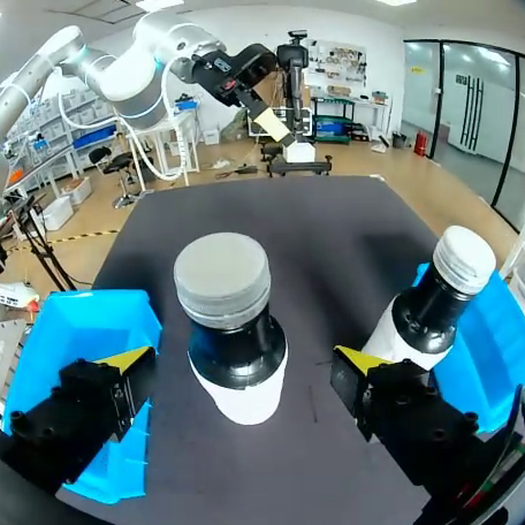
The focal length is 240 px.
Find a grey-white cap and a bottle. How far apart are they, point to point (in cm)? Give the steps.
Grey-white cap: pixel (220, 272), depth ≈ 9.1 cm
Bottle: pixel (418, 325), depth ≈ 13.0 cm
Offset across the image ≈ 12.6 cm
Depth offset = 13.0 − 9.1 = 3.9 cm
Total distance = √(offset across the image² + depth offset²) = √(12.6² + 3.9²) = 13.2 cm
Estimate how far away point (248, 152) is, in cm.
298.1
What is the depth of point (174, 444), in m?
0.189
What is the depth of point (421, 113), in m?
2.792
